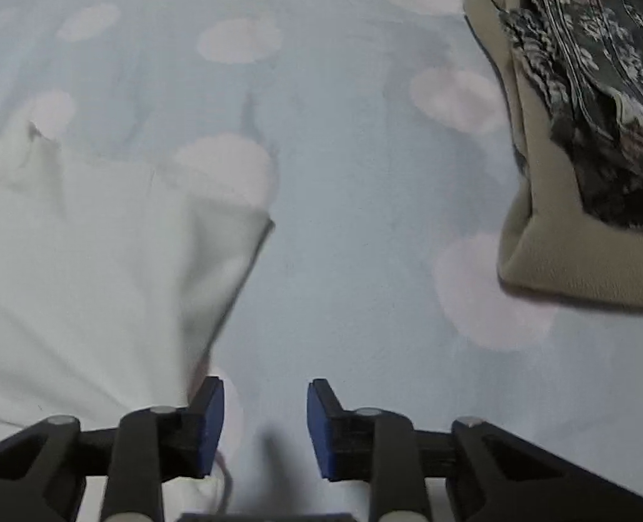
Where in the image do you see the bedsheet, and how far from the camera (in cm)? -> (338, 170), 28cm
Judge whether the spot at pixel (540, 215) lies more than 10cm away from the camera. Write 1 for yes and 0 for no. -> 1
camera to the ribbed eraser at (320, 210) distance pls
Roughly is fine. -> This photo doesn't show any ribbed eraser.
